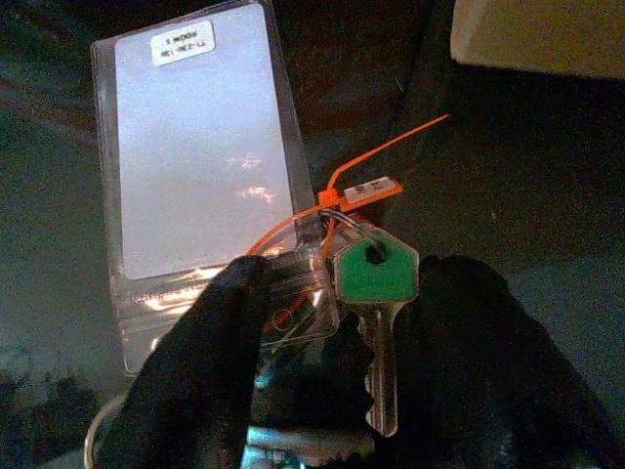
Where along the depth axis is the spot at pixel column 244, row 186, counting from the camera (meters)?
0.114
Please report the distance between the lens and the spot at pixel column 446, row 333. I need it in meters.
0.078
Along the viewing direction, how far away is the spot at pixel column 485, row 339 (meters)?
0.069
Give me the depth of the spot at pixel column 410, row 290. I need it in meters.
0.100
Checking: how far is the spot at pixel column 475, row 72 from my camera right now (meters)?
0.117
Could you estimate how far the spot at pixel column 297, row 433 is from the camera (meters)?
0.104
